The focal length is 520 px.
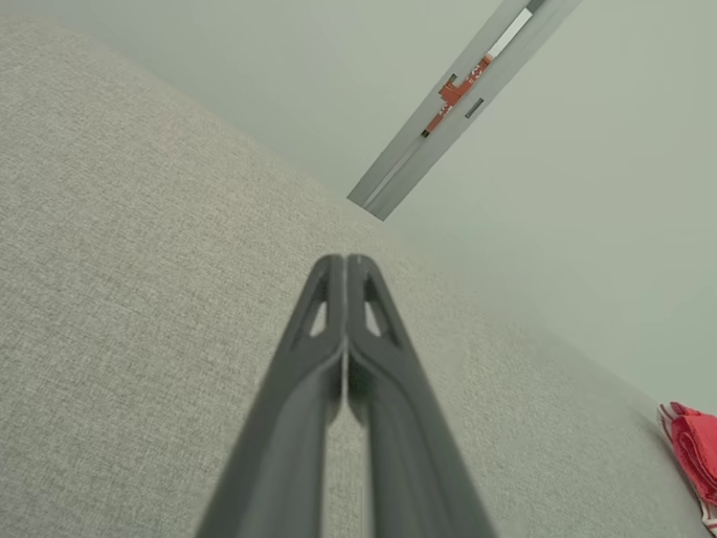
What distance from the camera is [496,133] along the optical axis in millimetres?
791

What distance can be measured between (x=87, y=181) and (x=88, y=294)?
8.5 cm

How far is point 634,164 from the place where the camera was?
82.3cm

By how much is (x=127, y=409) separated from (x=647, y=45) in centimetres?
81.4

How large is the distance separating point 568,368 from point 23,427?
51.2 centimetres

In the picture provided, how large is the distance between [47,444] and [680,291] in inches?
41.27

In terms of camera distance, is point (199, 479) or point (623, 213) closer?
point (199, 479)

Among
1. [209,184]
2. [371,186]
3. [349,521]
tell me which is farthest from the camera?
[371,186]

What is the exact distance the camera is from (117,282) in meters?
0.249

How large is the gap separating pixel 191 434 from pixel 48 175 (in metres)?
0.164

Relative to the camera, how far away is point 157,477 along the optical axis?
0.664 ft

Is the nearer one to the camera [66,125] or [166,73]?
[66,125]

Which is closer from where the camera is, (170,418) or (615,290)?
(170,418)

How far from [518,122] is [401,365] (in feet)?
2.560

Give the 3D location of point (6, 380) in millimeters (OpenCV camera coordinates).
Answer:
(-135, 43, 188)

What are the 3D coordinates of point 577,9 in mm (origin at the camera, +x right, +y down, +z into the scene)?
(302, -358, 698)

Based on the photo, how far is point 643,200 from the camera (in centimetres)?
85.8

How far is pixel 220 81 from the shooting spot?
2.431 feet

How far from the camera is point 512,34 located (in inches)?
28.31

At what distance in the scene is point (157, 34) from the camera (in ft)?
2.295

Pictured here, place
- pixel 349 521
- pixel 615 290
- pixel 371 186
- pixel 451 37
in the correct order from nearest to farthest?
pixel 349 521, pixel 451 37, pixel 371 186, pixel 615 290

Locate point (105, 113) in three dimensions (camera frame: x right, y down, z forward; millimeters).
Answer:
(-180, -110, 345)

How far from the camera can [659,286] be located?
955mm
